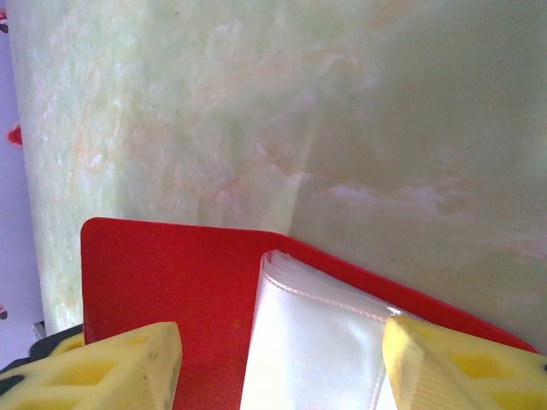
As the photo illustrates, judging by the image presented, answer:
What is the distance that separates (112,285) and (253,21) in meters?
0.116

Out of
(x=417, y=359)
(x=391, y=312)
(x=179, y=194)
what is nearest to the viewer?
(x=417, y=359)

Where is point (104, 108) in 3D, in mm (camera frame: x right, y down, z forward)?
(-127, -72, 244)

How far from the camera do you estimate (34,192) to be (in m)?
0.452

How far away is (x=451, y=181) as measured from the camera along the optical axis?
87 mm

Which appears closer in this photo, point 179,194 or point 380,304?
point 380,304

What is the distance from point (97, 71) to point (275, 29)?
7.25 inches

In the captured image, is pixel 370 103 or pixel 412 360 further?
pixel 370 103

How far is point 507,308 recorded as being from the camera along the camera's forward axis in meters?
0.081

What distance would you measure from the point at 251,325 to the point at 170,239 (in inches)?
1.92

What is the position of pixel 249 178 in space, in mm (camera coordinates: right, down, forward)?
(-11, -11, 141)

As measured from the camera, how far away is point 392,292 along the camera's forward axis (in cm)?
10.0

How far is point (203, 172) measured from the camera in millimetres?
164

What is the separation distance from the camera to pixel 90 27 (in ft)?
0.809

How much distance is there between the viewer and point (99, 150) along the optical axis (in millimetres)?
261

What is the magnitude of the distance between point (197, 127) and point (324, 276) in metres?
0.097

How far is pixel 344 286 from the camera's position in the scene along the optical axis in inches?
4.27
